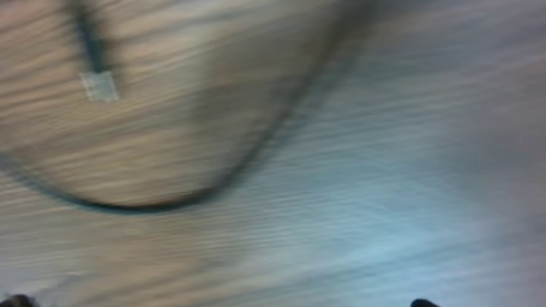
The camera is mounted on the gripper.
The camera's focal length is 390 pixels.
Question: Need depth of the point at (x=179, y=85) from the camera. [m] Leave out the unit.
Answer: 0.176

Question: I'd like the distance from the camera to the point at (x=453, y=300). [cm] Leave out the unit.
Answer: 20.2

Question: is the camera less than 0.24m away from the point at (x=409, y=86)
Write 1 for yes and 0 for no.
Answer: 1

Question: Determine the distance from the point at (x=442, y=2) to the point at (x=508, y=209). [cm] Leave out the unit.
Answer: 9.2

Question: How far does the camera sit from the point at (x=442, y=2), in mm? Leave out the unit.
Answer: 150

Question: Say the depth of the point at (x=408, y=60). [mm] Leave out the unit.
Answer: 159

